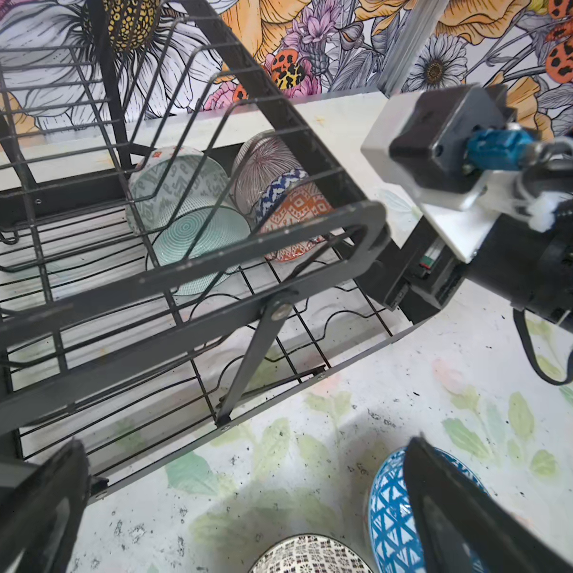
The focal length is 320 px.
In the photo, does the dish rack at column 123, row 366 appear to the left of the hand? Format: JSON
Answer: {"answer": true}
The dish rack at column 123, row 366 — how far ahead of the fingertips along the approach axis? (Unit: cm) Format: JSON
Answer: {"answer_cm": 1.0}
